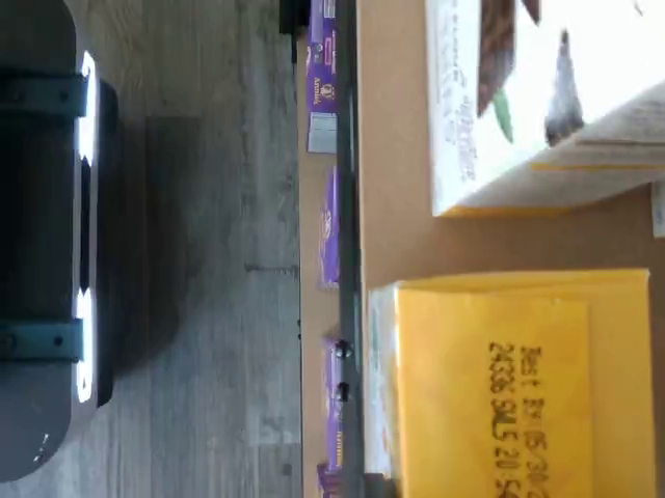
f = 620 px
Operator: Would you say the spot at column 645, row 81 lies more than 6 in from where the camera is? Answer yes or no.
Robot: No
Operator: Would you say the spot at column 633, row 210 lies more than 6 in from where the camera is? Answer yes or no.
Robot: Yes
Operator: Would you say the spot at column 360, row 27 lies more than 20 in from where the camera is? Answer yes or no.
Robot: No
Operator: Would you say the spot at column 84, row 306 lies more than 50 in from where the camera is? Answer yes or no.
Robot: No
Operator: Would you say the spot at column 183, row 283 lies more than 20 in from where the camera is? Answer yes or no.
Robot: Yes
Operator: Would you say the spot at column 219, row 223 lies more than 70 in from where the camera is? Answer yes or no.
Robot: No
